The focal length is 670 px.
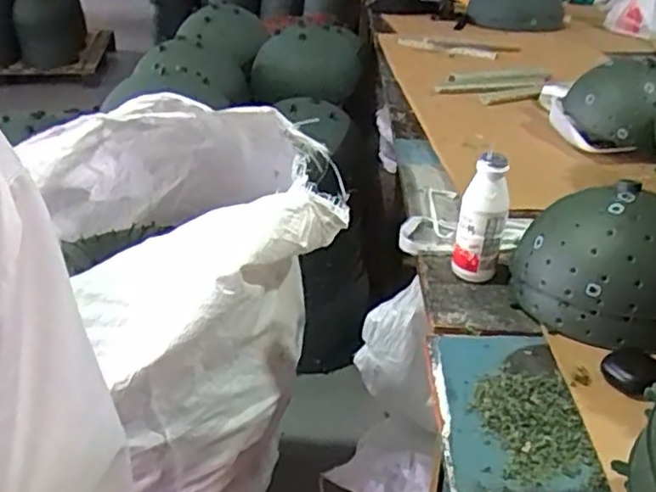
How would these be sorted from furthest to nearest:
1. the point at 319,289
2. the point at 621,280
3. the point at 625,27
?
the point at 625,27, the point at 319,289, the point at 621,280

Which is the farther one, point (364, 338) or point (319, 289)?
point (319, 289)

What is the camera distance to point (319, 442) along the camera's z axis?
1529 millimetres

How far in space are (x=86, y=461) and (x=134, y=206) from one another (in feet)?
2.579

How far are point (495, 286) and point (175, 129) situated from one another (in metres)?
0.511

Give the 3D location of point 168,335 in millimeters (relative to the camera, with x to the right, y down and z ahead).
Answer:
(-169, 95, 712)

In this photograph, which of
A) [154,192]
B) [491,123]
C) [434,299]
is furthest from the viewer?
[491,123]

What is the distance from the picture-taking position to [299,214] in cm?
77.0

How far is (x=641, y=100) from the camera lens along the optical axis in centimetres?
108.8

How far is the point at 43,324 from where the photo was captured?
0.302 m

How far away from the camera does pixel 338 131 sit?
1.687 m

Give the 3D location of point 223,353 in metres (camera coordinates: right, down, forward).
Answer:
(-0.121, 0.125, 0.780)

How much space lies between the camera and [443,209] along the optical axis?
3.233 ft

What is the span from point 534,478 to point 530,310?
234mm

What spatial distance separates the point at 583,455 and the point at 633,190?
302 mm

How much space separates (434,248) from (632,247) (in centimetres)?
25.1

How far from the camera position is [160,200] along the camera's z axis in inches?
43.61

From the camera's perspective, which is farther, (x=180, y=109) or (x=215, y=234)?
(x=180, y=109)

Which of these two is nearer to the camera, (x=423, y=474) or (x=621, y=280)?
(x=621, y=280)

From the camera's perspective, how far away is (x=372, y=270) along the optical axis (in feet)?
6.875

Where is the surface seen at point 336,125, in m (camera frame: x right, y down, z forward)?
(0.022, -0.303, 1.684)

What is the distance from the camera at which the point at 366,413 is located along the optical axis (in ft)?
5.439

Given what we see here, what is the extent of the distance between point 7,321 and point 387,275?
186.3 centimetres
